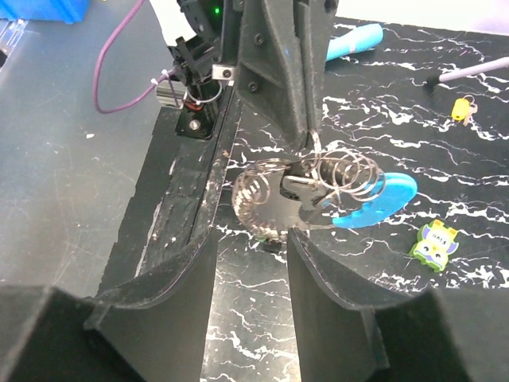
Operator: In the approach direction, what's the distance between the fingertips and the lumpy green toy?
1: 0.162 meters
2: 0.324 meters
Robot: 1
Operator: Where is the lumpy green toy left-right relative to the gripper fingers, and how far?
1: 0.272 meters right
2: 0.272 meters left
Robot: 1
